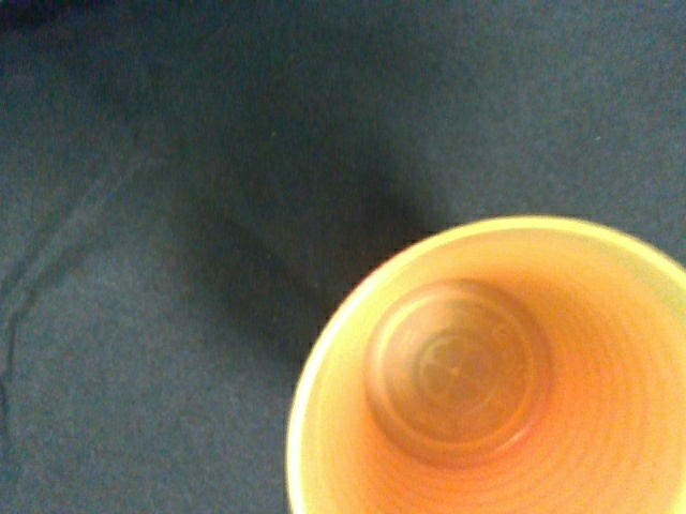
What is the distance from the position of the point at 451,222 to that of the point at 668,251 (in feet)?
0.219

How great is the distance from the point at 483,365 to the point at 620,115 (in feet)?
0.295

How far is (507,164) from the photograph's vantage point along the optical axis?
0.206 meters

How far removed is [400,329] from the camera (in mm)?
188

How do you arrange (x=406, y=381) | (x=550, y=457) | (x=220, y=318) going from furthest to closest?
(x=220, y=318), (x=406, y=381), (x=550, y=457)

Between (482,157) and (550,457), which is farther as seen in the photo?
(482,157)

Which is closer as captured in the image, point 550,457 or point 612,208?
point 550,457

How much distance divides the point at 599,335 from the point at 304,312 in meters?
0.092

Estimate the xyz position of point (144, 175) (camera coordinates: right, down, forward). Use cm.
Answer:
(-6.4, -2.7, 21.0)

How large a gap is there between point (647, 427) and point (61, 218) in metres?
0.178

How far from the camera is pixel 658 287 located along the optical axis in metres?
0.111

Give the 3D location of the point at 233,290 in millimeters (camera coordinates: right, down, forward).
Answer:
(-36, 10, 209)

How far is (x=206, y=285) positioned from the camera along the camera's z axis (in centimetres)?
21.0

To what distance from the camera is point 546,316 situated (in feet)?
0.575

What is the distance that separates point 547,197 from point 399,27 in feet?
0.234

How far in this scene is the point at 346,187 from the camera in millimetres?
208

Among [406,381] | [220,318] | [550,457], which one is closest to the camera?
[550,457]

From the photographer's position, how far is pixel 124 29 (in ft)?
0.692

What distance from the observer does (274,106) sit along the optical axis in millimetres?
209

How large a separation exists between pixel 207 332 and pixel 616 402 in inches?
4.82

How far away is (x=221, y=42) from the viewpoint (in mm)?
210

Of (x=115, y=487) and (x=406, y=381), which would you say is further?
(x=115, y=487)

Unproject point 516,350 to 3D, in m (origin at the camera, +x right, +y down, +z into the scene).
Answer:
(0.049, 0.027, 0.188)
